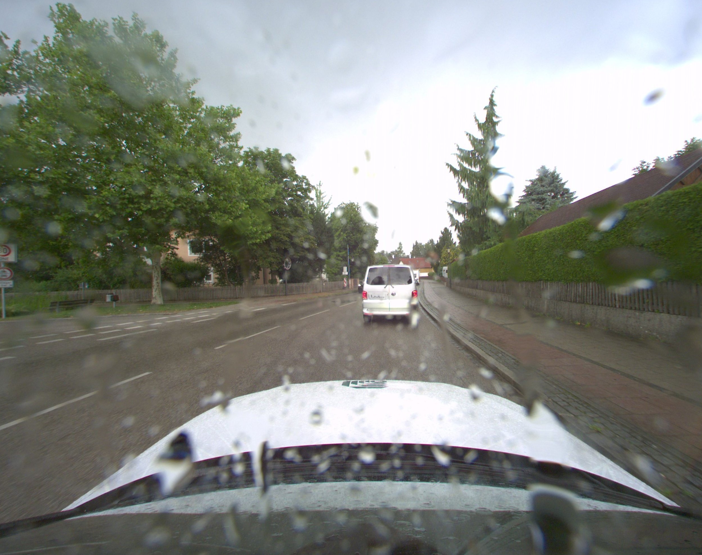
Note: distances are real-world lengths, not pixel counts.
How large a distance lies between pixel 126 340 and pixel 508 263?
12.7m

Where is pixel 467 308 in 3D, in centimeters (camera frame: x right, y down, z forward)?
(477, 126, 1104)

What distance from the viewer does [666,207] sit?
4540mm

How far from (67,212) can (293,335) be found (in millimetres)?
12477

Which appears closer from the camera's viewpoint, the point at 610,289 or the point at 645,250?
the point at 645,250

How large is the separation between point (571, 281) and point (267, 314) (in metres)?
11.0

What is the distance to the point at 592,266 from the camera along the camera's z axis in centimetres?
625

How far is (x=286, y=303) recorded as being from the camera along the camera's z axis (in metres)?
16.9

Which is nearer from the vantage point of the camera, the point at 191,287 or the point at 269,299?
the point at 269,299

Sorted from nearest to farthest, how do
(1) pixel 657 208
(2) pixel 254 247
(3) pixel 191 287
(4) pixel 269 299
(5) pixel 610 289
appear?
1. (1) pixel 657 208
2. (5) pixel 610 289
3. (2) pixel 254 247
4. (4) pixel 269 299
5. (3) pixel 191 287

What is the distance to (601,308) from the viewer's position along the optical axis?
605cm

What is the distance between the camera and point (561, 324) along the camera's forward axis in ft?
22.4

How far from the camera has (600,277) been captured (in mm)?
6041

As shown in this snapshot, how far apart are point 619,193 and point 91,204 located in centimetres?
1987

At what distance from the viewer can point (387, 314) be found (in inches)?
336

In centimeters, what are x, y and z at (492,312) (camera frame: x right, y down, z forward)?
(505, 122, 953)

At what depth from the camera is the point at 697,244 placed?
4056mm

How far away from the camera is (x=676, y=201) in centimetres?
435

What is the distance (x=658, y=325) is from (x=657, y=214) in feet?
6.46

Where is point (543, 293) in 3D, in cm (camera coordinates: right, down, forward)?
(613, 50, 848)

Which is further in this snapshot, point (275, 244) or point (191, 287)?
point (191, 287)

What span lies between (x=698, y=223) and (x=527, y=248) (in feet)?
17.2

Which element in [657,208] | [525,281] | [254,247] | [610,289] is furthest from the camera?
[254,247]
